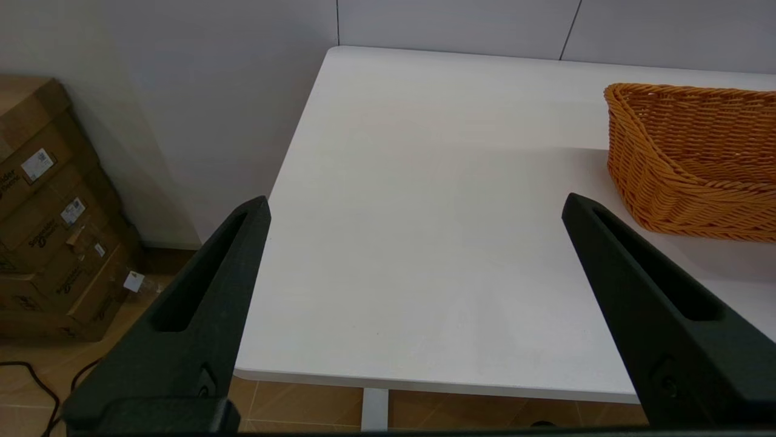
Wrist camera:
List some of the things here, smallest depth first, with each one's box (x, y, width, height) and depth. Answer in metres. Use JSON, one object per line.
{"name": "brown wicker basket", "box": [604, 84, 172, 158], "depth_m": 0.476}
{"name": "brown cardboard box", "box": [0, 112, 91, 108], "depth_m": 0.737}
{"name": "brown cardboard box", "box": [0, 168, 120, 105], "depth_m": 0.775}
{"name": "brown cardboard box", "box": [0, 216, 138, 97], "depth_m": 0.842}
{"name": "brown cardboard box", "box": [0, 245, 133, 96], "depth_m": 0.951}

